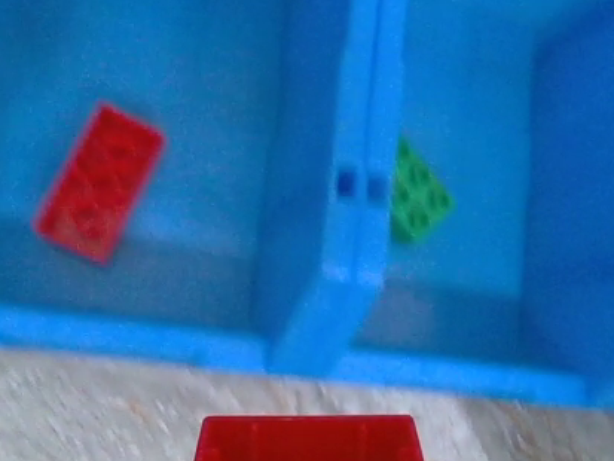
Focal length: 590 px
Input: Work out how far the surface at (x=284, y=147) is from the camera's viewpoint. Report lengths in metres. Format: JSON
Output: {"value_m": 0.267}
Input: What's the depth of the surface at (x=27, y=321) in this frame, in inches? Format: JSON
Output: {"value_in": 8.3}
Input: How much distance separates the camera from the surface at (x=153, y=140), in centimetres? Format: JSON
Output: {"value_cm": 26.9}
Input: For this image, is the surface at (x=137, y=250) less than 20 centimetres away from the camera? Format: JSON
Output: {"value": false}
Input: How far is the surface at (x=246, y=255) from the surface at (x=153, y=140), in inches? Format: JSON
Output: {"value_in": 2.7}
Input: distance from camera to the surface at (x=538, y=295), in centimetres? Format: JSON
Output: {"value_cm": 30.8}
